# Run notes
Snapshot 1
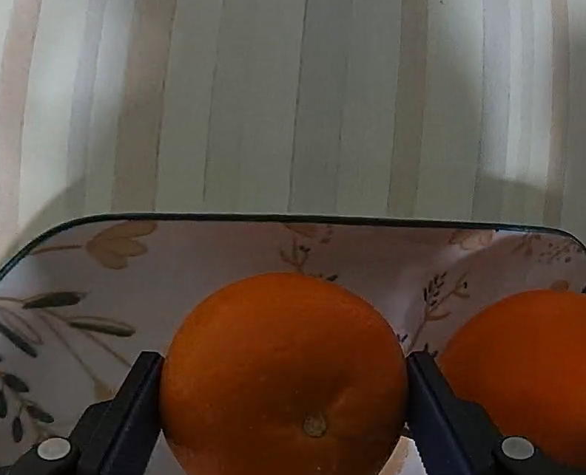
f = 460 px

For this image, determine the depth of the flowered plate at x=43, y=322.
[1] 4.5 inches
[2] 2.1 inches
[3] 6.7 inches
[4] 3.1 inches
1
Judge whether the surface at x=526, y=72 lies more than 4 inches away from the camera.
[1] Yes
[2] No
1
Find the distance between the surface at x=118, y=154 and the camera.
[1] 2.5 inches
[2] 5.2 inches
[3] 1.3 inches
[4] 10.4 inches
2
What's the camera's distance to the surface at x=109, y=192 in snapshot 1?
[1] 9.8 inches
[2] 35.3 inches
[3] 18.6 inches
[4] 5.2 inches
4
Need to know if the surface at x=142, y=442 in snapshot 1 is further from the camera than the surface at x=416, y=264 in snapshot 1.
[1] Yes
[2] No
2
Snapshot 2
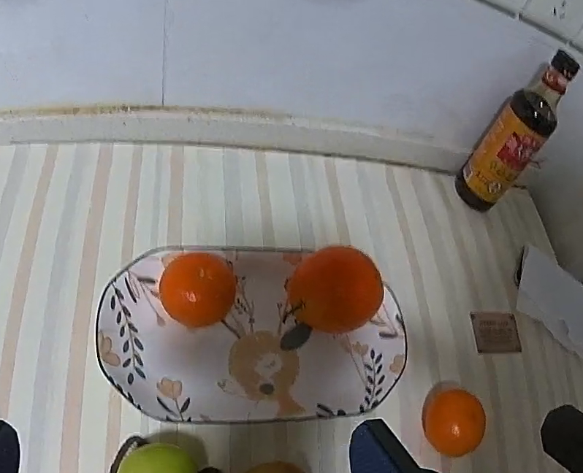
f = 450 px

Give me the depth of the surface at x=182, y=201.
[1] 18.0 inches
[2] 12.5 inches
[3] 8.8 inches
1
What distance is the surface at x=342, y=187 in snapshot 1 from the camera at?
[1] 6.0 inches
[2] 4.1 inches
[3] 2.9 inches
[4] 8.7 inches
1
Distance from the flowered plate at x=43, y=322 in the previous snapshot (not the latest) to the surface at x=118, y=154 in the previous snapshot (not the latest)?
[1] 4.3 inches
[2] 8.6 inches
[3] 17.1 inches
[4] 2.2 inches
4
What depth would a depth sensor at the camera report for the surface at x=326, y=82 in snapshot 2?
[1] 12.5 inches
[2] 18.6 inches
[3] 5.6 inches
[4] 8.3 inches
2
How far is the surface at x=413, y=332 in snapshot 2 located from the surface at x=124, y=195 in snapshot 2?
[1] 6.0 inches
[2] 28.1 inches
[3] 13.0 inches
3
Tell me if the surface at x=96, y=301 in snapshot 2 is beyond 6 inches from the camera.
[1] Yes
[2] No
1
